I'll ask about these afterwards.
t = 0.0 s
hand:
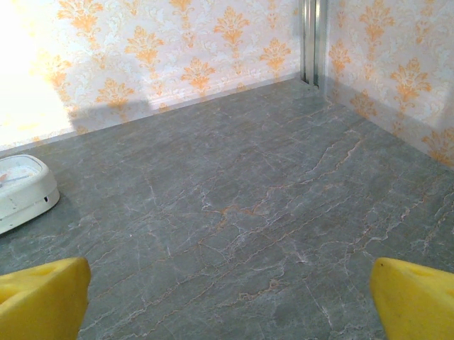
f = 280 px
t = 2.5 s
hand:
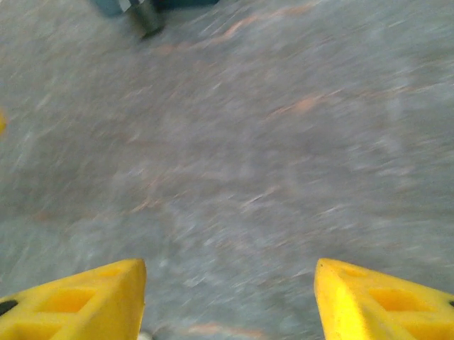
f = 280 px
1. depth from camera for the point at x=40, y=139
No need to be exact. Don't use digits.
thirty-one centimetres
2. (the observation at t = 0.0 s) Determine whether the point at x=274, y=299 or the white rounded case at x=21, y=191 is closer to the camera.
the point at x=274, y=299
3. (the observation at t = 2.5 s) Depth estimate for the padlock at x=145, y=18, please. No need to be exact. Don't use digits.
twenty-nine centimetres
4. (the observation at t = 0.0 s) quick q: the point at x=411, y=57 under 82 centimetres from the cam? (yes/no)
yes
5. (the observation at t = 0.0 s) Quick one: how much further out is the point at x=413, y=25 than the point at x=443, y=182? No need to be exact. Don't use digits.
seven centimetres
